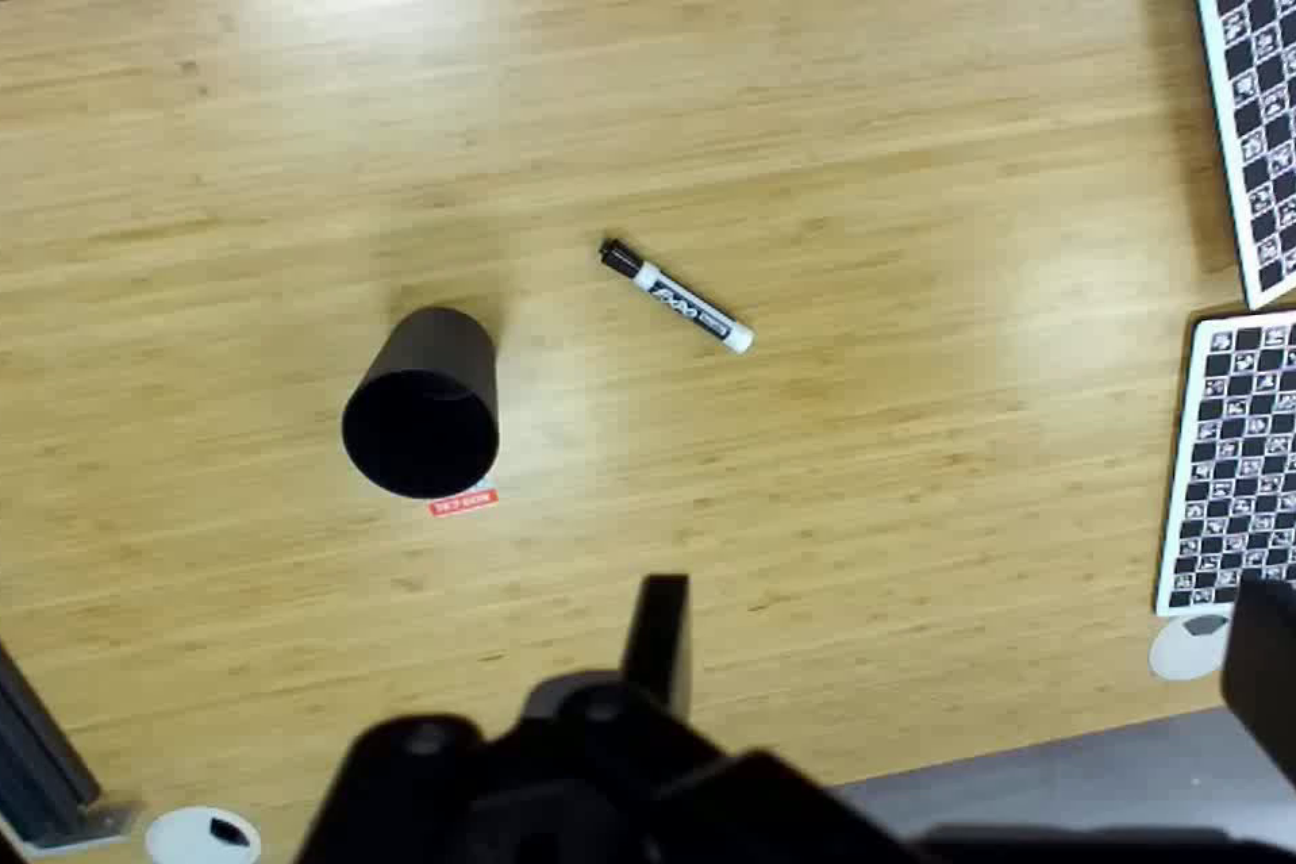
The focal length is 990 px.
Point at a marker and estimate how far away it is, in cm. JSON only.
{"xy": [620, 258], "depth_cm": 64.5}
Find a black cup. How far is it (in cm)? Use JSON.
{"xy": [422, 403], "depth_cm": 65.7}
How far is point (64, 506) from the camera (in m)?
0.700
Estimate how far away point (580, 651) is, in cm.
84.8
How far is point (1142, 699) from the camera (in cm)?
100.6
